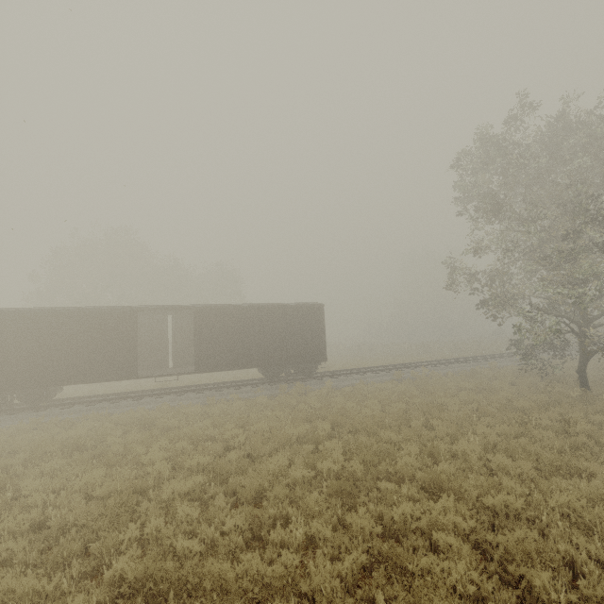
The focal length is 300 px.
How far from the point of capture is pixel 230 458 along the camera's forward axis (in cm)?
843

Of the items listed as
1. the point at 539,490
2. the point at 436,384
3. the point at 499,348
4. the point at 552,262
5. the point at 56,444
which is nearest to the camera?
the point at 539,490

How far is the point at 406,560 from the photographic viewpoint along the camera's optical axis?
4.55 meters

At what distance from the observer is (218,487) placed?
23.2ft

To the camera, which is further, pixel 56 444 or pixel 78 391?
pixel 78 391

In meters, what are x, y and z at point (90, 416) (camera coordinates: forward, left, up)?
(13.52, 9.49, -5.13)

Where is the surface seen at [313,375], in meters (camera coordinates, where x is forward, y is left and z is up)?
(21.03, -0.82, -5.09)

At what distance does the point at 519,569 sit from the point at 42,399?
18996mm

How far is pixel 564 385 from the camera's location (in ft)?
46.4

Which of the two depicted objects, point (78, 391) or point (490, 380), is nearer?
point (490, 380)

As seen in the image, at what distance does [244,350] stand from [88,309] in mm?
8093

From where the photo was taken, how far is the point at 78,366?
579 inches

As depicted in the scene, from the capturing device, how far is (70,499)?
685 centimetres

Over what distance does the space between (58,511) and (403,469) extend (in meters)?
7.47

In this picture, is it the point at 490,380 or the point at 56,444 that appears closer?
the point at 56,444

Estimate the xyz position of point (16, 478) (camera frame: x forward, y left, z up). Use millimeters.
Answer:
(7816, 7389, -4555)

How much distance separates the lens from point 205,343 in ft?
55.0

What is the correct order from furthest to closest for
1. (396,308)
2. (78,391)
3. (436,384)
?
1. (396,308)
2. (78,391)
3. (436,384)

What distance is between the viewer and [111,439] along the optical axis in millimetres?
10125

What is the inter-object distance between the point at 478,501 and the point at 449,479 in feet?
1.88

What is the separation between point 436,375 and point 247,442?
13.6m

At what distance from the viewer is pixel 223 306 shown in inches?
676
